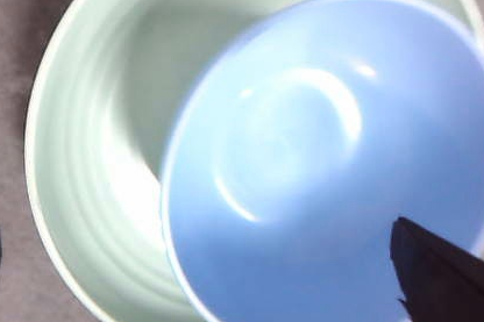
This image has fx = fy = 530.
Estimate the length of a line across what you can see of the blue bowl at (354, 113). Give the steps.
Real size ≈ 13.6 cm
Edge pixels: (198, 310), (466, 30)
Size in pixels = √((466 - 198)² + (310 - 30)²) = 388 px
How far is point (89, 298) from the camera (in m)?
0.209
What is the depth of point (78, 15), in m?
0.186
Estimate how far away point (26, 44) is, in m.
0.208
